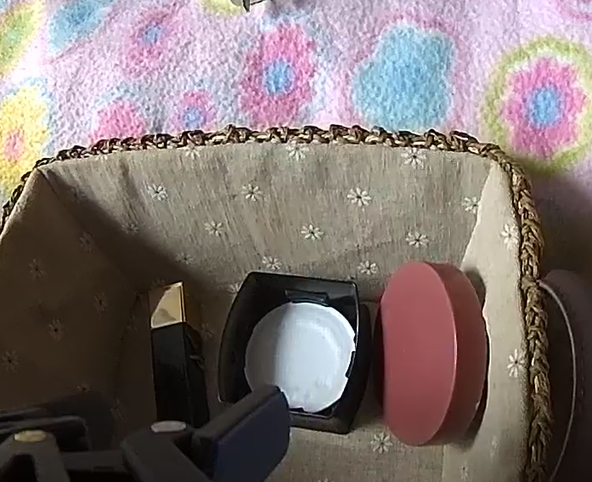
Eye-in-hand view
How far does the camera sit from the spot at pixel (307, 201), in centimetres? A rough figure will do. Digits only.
26
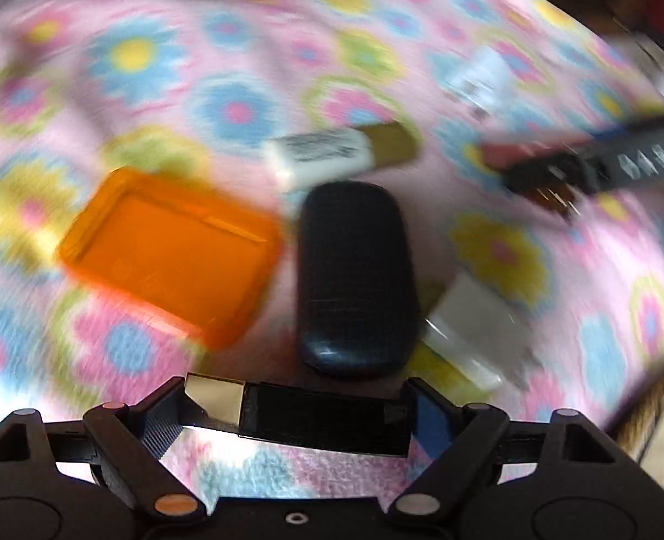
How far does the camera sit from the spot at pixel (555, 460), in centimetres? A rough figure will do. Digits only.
7
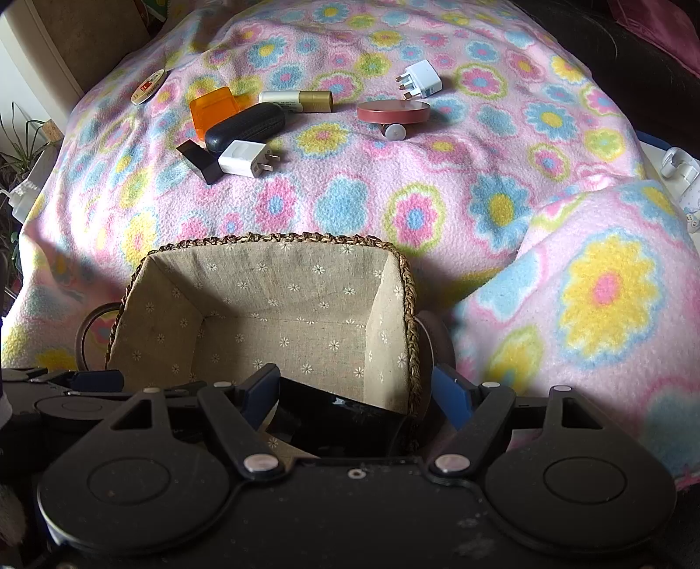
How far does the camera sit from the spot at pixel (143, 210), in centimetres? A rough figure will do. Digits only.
27
